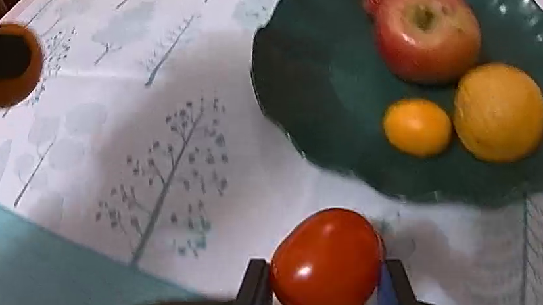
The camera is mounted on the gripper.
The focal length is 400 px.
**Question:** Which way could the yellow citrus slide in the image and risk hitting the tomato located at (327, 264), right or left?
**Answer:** left

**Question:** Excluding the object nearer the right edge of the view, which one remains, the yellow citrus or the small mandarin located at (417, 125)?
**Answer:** the small mandarin

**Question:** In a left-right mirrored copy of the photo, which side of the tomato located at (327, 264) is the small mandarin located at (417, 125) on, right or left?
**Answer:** left

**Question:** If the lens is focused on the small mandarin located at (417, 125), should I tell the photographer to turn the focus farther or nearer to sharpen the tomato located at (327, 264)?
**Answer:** nearer

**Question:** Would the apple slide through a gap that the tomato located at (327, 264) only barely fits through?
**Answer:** no

